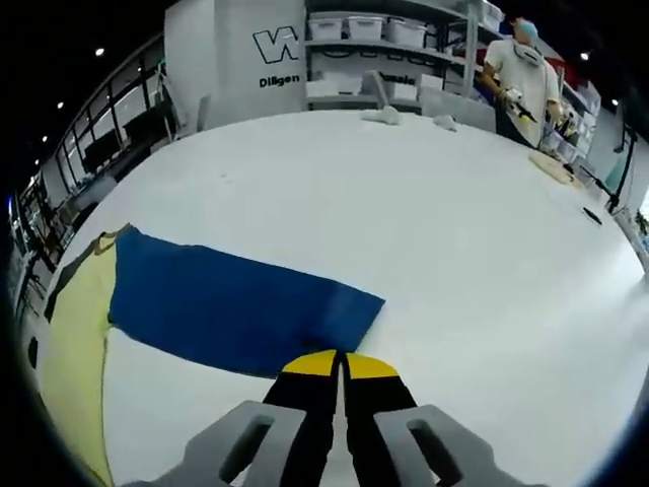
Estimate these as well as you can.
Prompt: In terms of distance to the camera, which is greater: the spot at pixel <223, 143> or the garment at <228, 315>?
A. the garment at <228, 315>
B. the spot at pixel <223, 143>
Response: B.

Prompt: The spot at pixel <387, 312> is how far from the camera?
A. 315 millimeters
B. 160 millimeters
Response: B.

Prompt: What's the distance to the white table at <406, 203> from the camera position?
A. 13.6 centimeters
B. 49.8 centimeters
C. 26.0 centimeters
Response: C.

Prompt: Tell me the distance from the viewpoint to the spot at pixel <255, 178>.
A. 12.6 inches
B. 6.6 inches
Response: A.

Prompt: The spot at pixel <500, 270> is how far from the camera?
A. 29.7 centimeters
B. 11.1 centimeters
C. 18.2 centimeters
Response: C.

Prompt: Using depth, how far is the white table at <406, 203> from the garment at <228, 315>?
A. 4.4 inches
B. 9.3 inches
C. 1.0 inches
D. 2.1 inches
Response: B.

